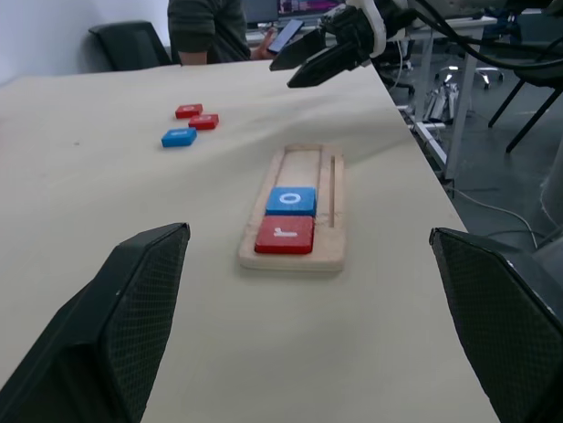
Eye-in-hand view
Along the camera's viewing axis, pixel (294, 150) is 13.0 inches out.
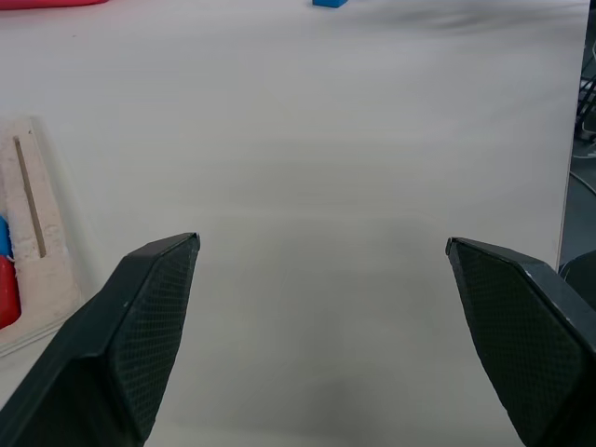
Along the camera's viewing axis, pixel (133, 342) is 2.4 inches out.
